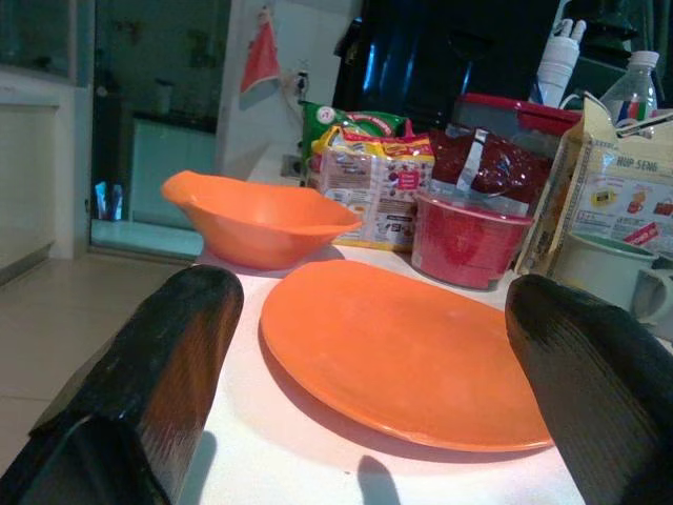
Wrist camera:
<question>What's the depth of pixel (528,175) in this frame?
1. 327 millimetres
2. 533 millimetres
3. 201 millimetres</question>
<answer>2.</answer>
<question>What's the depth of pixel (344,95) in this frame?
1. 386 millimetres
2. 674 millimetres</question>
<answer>2.</answer>
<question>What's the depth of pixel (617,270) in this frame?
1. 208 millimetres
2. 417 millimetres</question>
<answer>2.</answer>
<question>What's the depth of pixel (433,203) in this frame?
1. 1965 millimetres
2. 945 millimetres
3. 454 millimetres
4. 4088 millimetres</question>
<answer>3.</answer>
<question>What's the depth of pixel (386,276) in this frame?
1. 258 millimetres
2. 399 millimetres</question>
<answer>2.</answer>
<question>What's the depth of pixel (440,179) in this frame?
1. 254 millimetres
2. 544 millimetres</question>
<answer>2.</answer>
